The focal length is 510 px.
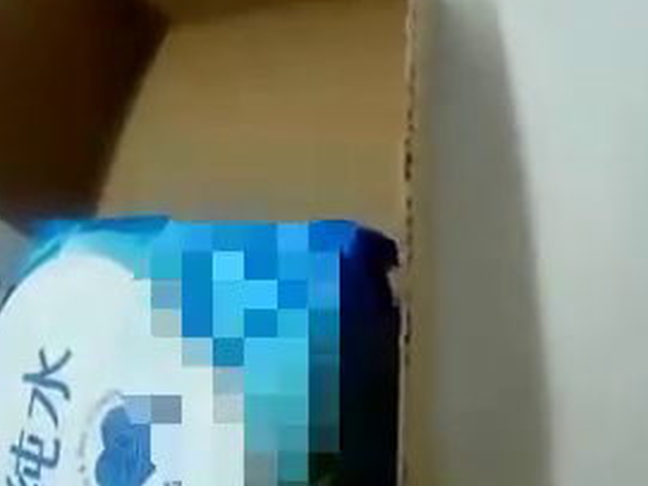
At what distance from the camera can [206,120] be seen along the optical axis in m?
0.194

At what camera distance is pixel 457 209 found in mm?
151

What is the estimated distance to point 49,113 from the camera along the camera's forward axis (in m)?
0.177

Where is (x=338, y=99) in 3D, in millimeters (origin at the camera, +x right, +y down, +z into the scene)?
(4, -53, 181)

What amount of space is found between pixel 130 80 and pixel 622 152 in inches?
8.23

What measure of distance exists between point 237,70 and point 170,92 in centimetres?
3.2

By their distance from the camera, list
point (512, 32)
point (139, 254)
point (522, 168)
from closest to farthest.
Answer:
point (139, 254) → point (522, 168) → point (512, 32)

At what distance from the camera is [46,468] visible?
80mm

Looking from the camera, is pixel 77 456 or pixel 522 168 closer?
pixel 77 456

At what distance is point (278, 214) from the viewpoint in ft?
0.537

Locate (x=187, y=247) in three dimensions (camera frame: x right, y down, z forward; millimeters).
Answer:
(-29, 1, 104)

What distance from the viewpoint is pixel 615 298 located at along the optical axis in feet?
0.412

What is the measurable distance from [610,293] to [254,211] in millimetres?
114

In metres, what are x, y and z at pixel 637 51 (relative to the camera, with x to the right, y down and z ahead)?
(0.119, -0.081, 0.163)

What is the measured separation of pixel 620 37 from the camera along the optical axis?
16.9 centimetres

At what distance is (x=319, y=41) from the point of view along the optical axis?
0.199 metres

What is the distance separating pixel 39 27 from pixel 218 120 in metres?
0.089

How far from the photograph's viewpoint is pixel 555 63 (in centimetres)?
16.9

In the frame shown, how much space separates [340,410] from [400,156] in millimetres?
96

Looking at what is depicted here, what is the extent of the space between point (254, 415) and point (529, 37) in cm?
17.4

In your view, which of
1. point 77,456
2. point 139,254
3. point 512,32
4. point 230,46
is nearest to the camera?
point 77,456

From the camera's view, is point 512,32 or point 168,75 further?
point 168,75

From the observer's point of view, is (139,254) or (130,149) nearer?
(139,254)
